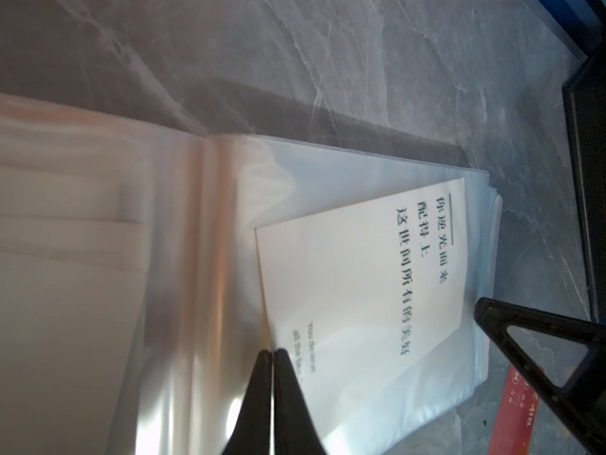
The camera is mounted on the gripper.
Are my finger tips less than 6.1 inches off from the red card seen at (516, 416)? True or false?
false
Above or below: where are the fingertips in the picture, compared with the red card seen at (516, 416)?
above
